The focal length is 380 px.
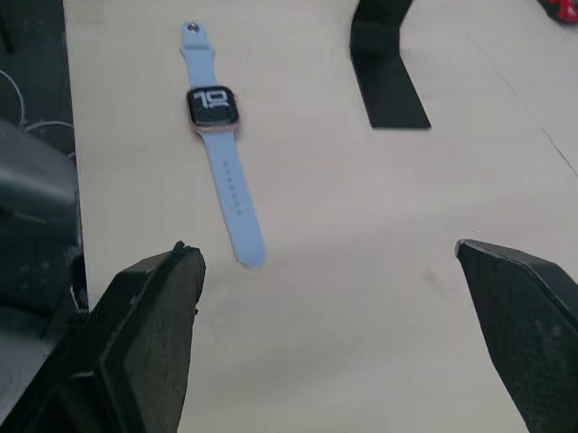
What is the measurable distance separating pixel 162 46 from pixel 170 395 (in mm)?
298

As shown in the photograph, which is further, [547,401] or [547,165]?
[547,165]

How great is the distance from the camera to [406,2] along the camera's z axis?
0.333 meters

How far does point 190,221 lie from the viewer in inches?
9.24

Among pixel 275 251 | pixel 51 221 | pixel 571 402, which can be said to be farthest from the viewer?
pixel 51 221

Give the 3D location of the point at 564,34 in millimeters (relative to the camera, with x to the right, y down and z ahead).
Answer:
(339, -225, 458)

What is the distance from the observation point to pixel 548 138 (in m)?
0.354

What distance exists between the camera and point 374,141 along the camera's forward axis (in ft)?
0.990

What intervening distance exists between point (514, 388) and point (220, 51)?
1.023 feet

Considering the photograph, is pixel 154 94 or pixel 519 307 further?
pixel 154 94

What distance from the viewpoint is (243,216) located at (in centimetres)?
24.4

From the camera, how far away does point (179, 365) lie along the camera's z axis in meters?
0.081

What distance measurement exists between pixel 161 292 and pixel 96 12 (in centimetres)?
32.7

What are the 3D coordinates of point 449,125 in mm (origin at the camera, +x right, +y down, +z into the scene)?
(140, -79, 329)

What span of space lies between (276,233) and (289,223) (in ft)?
0.037

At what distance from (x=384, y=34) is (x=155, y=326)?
1.190 feet

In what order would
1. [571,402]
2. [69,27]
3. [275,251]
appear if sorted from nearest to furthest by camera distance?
[571,402]
[275,251]
[69,27]

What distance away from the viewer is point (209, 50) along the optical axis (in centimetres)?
31.1

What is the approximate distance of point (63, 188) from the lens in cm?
44.2

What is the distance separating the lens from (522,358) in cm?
7.4

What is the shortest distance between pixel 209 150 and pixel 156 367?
0.210 metres

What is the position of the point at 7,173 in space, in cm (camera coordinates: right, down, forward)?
(-28.0, -4.2, 37.0)

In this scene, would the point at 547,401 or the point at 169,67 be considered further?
the point at 169,67
